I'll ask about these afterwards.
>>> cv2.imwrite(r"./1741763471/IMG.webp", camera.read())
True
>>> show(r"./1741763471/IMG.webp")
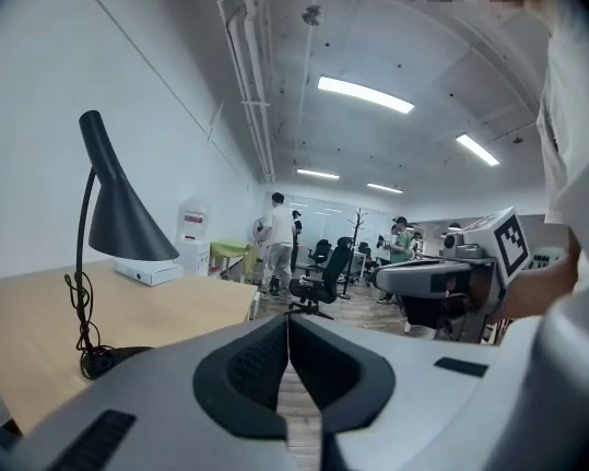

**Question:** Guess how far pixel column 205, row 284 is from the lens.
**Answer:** 0.80 m

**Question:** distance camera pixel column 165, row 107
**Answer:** 0.91 m

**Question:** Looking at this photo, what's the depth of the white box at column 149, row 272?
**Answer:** 0.61 m

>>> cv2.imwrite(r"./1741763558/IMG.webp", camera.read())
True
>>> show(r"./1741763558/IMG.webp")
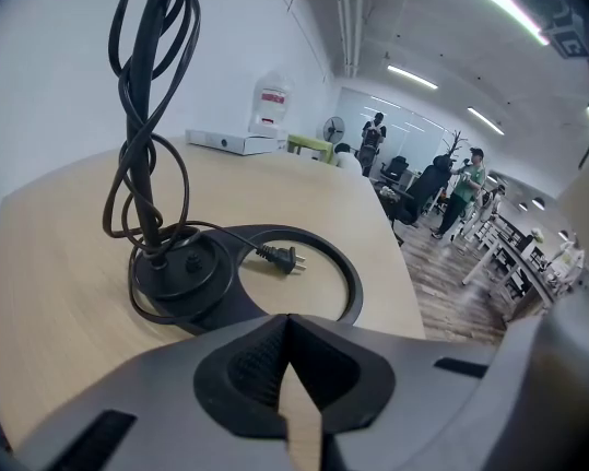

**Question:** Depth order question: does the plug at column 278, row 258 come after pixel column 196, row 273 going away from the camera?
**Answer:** Yes

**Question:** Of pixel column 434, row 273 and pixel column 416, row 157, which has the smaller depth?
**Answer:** Pixel column 434, row 273

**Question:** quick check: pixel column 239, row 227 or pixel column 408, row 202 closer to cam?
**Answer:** Pixel column 239, row 227

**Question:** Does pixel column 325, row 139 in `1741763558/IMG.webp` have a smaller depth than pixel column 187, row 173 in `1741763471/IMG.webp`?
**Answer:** No

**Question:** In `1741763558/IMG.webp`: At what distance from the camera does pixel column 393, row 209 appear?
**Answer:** 1.54 m

